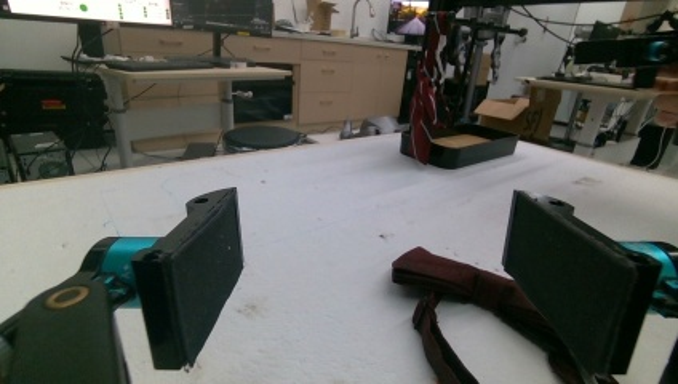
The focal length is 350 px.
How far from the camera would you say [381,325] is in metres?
0.19

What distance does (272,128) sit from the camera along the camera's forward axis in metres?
1.52

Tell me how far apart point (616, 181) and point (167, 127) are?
187.6cm

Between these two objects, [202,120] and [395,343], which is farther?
[202,120]

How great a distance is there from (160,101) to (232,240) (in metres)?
2.34

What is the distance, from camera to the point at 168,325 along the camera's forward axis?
0.217ft

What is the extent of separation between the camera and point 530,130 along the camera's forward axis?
226.6 centimetres

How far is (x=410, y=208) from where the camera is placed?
0.34 m

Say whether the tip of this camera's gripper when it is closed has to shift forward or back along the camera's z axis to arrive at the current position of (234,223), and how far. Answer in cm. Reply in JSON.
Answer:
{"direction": "back", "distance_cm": 1.8}

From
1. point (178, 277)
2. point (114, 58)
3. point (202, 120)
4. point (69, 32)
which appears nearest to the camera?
point (178, 277)

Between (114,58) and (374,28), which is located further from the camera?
(374,28)

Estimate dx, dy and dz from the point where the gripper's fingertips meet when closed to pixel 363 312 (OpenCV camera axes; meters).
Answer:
(0.005, 0.063, 0.089)

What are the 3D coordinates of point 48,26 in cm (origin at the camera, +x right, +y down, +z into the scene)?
(-180.2, -102.5, 213.9)

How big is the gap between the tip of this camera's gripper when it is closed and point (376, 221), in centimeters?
19.9

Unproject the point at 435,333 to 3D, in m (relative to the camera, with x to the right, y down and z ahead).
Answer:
(0.049, 0.072, 0.175)

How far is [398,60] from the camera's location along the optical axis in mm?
3349

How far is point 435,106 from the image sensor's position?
1.397ft

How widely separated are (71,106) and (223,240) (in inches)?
103.00

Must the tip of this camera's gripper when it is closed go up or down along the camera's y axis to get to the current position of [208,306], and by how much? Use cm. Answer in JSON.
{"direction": "down", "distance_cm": 1.9}

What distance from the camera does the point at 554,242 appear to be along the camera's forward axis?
82 mm

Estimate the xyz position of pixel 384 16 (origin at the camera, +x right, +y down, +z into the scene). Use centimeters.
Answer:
(45.8, -176.7, 349.3)

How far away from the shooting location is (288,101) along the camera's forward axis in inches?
114.06

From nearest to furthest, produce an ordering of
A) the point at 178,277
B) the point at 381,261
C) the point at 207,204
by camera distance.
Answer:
1. the point at 178,277
2. the point at 207,204
3. the point at 381,261

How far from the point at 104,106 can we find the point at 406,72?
2.59 metres

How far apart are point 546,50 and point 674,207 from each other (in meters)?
3.89

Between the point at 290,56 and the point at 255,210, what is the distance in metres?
2.64

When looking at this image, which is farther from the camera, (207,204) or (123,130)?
(123,130)
